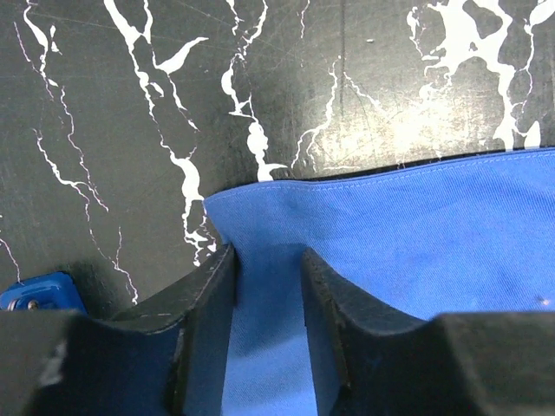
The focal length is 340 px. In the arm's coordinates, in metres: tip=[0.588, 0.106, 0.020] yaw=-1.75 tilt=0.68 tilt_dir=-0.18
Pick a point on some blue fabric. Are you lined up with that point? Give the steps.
Blue fabric: pixel (453, 234)
Spot straight below the gripper: (267, 253)
Offset right in the picture: about 0.077 m
Offset up in the picture: about 0.011 m
Picture right, in the arm's axes = (cos(yaw), sin(yaw)) = (cos(-1.75), sin(-1.75)) = (-0.178, -0.984)
Picture up, in the arm's axes = (-sin(yaw), cos(yaw)) = (0.984, -0.178)
Move = offset right * picture right + offset up * picture up = 0.077 * (-0.178, -0.984) + 0.011 * (0.984, -0.178) = (-0.003, -0.078) m
Goal = tip + move = (0.588, 0.106) + (-0.003, -0.078) = (0.585, 0.028) m
Distance to move = sqrt((-0.003)^2 + (-0.078)^2) = 0.078 m
Lined up (within 0.02 m)? 0.078 >= 0.02, so no
